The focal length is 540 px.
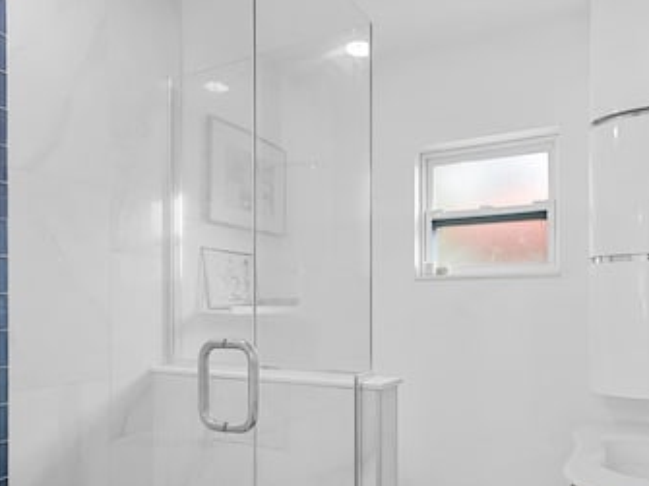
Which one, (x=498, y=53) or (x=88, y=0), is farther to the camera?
(x=498, y=53)

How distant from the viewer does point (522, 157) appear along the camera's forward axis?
252 cm

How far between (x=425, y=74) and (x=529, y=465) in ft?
6.15

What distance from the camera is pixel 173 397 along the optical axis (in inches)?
52.0

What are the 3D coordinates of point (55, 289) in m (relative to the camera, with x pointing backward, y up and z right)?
(-1.26, -0.11, -0.60)

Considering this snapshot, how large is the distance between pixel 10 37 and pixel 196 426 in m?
0.94

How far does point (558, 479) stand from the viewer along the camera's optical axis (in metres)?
2.12

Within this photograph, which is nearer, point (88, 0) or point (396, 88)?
point (88, 0)

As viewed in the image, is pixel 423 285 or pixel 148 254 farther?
pixel 423 285

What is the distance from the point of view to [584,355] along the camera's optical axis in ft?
7.04

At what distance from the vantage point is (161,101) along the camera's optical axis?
1388mm

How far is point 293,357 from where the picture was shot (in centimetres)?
135

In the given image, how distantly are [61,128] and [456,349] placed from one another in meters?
1.81

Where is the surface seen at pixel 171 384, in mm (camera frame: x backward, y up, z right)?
(-1325, -351, -368)

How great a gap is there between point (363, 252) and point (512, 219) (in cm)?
108

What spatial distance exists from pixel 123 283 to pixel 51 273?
0.15 m

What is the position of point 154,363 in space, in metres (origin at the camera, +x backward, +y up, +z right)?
(-1.32, -0.29, -0.40)

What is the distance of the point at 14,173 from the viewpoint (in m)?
1.23

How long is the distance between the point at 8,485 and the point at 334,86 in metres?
1.27

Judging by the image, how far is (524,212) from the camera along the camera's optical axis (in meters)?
2.47

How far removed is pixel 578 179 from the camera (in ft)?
7.47
